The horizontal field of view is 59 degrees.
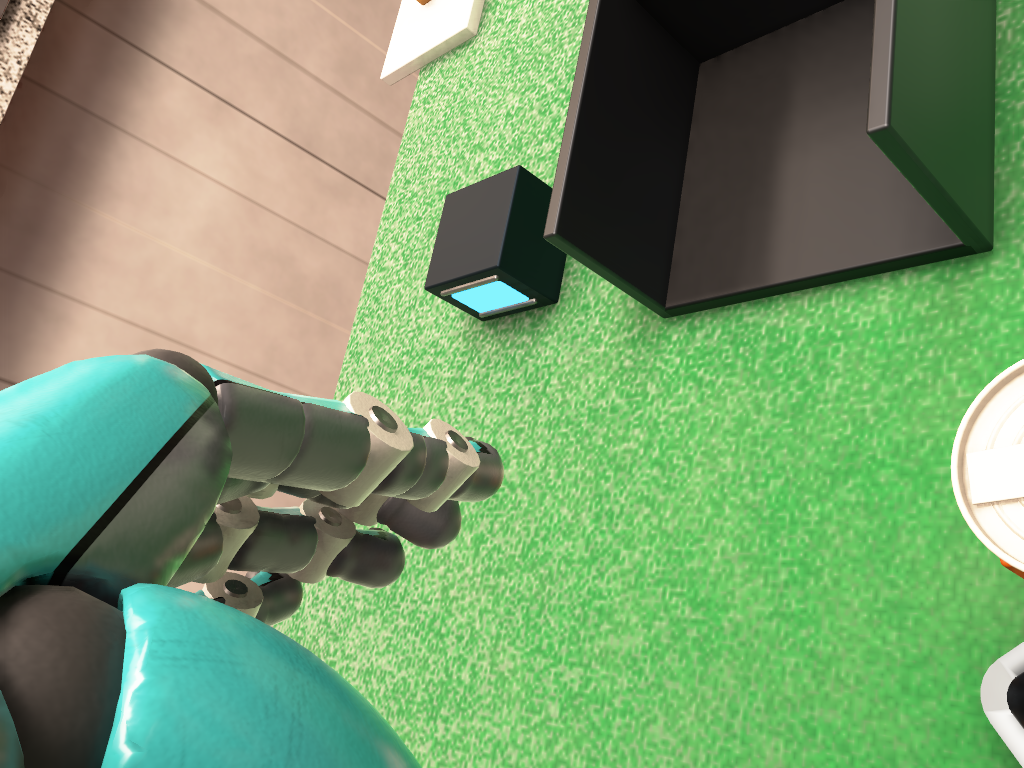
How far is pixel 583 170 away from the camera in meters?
0.51

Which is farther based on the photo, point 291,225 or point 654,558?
point 291,225

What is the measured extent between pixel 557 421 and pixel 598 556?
10.2 centimetres

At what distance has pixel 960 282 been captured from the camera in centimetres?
43.0

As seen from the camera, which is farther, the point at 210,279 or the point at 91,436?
the point at 210,279

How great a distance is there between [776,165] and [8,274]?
1.51 meters

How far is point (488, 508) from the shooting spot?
0.61 meters

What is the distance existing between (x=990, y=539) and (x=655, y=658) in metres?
0.27

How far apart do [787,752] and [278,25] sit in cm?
203.0

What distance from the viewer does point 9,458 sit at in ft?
0.20

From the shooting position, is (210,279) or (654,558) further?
(210,279)

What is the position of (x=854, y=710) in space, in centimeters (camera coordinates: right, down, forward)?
(14.8, 14.1, 39.4)

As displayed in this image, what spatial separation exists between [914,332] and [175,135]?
5.718ft

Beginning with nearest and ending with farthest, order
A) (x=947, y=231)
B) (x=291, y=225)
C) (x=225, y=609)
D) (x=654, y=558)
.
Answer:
(x=225, y=609) < (x=947, y=231) < (x=654, y=558) < (x=291, y=225)

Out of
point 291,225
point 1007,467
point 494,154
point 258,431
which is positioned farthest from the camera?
point 291,225

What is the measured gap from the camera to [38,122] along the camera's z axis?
1681mm

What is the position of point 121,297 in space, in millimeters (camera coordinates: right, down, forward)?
(-747, -166, 1749)

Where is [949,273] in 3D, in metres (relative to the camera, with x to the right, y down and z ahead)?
(0.209, -0.053, 0.436)

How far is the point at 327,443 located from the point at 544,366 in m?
0.52

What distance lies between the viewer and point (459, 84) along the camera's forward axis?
0.86 meters

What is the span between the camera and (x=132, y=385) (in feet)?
0.25

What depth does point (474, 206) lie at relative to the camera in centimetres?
64.8

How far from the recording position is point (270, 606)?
5.16 inches
